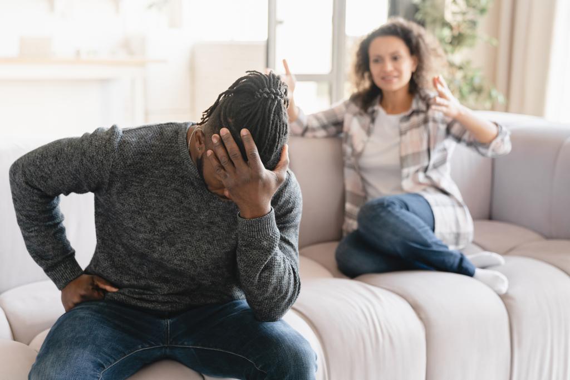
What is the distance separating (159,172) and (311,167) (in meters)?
0.98

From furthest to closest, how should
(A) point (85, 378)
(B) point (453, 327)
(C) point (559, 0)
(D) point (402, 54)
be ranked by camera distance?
(C) point (559, 0) → (D) point (402, 54) → (B) point (453, 327) → (A) point (85, 378)

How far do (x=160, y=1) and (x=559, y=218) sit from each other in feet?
13.2

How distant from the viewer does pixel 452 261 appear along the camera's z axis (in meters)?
1.76

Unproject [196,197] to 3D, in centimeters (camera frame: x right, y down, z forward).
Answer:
(-17, 1, 118)

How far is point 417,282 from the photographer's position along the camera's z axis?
1.66 metres

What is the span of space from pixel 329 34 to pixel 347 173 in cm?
265

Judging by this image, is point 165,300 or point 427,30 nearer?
point 165,300

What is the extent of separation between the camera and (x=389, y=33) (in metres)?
2.11

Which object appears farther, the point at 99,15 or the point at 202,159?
the point at 99,15

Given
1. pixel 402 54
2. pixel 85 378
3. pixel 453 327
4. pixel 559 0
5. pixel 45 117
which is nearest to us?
pixel 85 378

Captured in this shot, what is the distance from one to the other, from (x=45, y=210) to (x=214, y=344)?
420 millimetres

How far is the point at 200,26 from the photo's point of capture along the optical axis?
5.43 m

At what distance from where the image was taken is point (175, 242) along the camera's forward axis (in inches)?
46.9

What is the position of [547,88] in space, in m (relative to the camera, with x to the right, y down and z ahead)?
(1.54, -0.59, 3.65)

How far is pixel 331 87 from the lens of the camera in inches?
180

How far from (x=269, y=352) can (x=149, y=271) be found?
29 centimetres

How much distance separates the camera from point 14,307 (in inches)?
57.9

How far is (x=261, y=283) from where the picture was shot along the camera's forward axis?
44.1 inches

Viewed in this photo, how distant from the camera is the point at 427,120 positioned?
203 centimetres

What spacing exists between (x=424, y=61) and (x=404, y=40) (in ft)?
0.32

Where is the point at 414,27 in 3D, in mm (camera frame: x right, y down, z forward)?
(446, -561, 2135)

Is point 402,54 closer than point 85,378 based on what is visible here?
No
